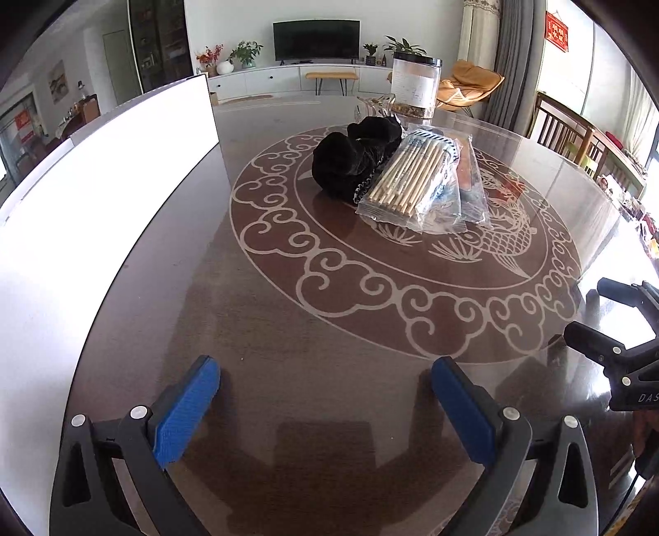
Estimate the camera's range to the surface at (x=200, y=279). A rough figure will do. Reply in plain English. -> Around 0.15 m.
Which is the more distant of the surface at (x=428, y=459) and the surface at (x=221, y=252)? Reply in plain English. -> The surface at (x=221, y=252) is further.
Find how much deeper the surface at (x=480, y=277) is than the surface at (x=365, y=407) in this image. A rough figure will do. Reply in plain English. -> 0.04 m.
